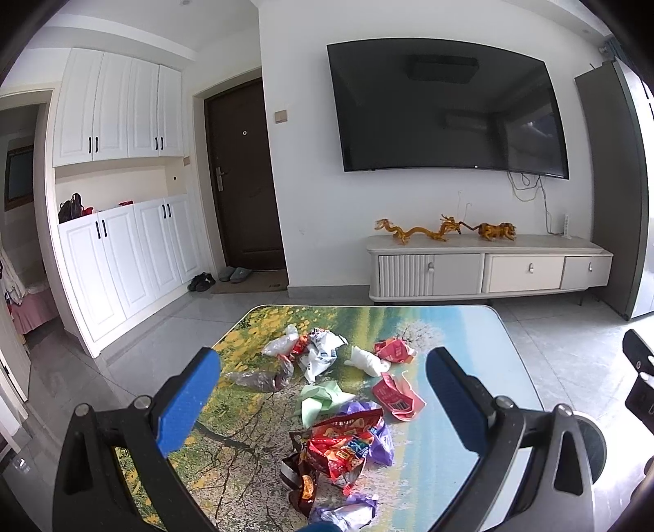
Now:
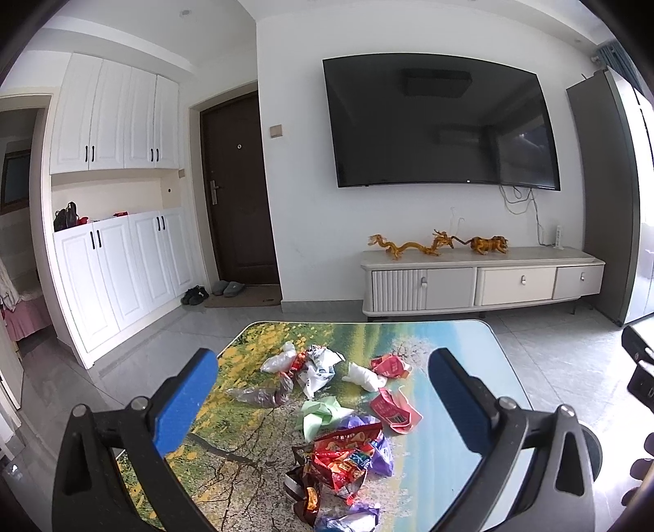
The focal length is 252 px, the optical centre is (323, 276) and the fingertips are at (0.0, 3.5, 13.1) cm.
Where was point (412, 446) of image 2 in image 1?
[414, 434]
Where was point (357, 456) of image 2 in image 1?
[356, 443]
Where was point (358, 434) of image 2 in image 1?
[357, 420]
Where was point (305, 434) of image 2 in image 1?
[303, 419]
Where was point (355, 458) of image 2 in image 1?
[354, 445]
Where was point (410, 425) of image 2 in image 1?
[412, 412]
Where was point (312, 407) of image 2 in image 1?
[310, 391]
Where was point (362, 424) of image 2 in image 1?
[362, 409]
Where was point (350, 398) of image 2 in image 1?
[351, 383]
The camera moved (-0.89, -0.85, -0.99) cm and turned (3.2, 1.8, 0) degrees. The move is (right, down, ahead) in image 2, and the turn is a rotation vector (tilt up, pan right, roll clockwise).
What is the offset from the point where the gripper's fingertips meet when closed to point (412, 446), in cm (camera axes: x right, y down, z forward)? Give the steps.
Same point in image 1: (414, 434)
Lens distortion: too large to triangulate
Depth: about 24.4 cm
Right of the camera: about 10.9 cm
Down from the camera: about 21.0 cm
Offset = (right, down, depth) - fingertips = (10.9, 21.0, 24.4) - (0.0, 3.5, 13.1) = (10.9, 17.5, 11.3) cm
Is that point where the fingertips would close? no
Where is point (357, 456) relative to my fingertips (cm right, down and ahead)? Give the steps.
Same point in image 1: (356, 443)
Lens distortion: too large to triangulate
Depth: about 20.0 cm
Right of the camera: about 3.4 cm
Down from the camera: about 17.7 cm
Offset = (right, down, depth) - fingertips = (3.4, 17.7, 20.0) - (0.0, 3.5, 13.1) = (3.4, 14.2, 6.9) cm
Is that point where the fingertips would close? no
